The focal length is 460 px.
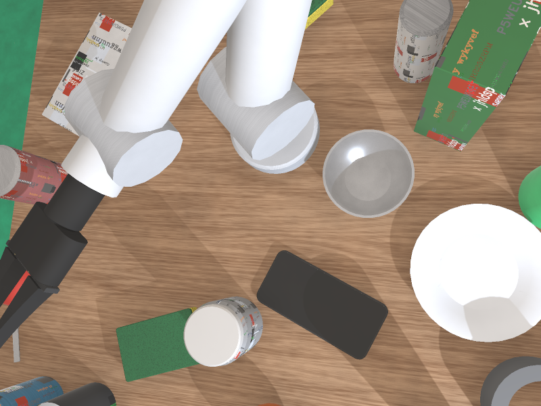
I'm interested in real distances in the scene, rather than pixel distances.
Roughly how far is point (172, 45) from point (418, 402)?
1.565 feet

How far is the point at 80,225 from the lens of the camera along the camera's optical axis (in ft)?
1.681

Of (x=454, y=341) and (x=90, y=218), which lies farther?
(x=90, y=218)

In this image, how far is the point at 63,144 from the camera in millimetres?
696

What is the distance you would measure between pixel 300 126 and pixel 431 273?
237 millimetres

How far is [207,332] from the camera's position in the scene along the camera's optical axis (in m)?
0.508

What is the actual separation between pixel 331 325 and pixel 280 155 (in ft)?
0.724

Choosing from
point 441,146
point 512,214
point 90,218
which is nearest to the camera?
point 512,214

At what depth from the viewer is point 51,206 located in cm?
49.9

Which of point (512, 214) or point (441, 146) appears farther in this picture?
point (441, 146)

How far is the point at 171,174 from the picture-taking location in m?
0.653

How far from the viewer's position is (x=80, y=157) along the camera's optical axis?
0.485 m

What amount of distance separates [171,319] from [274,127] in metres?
0.293

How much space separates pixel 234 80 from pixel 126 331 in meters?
0.367

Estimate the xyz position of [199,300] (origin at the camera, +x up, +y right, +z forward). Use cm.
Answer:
(-13.0, -9.6, 62.0)

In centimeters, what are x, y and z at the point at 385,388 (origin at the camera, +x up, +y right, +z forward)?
(-22.4, 13.8, 55.8)

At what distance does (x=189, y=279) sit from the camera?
627mm

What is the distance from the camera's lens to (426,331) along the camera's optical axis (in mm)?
556

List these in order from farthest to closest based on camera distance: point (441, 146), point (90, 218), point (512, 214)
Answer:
1. point (90, 218)
2. point (441, 146)
3. point (512, 214)

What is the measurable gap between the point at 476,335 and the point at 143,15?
477 mm

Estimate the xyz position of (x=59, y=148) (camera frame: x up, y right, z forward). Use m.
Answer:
(0.082, -0.319, 0.697)

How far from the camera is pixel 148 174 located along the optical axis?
0.530 meters
